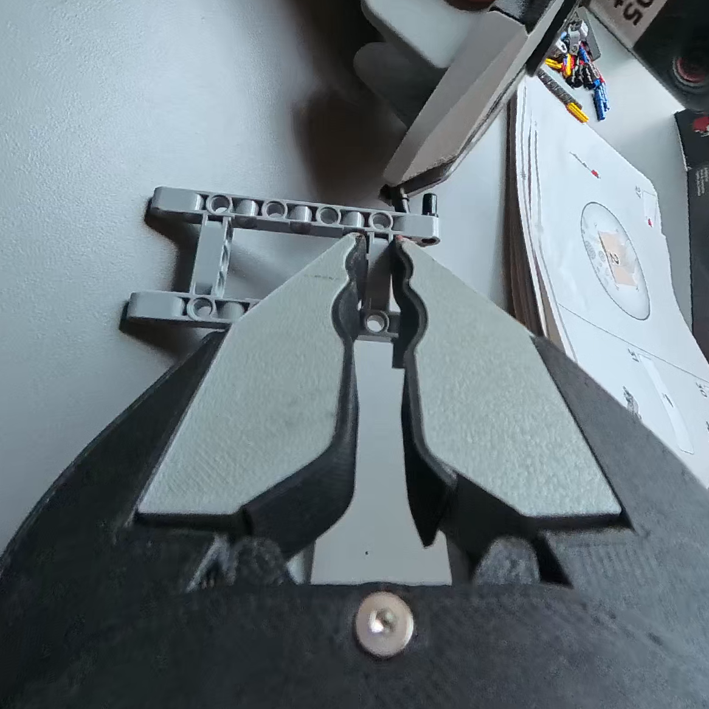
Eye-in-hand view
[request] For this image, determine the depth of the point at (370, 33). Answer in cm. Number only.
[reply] 21.1
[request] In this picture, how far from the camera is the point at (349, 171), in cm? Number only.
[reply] 19.3
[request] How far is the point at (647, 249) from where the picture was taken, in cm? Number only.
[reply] 35.3
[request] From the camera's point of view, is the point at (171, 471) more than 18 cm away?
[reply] nope
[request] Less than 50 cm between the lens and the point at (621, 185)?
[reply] yep
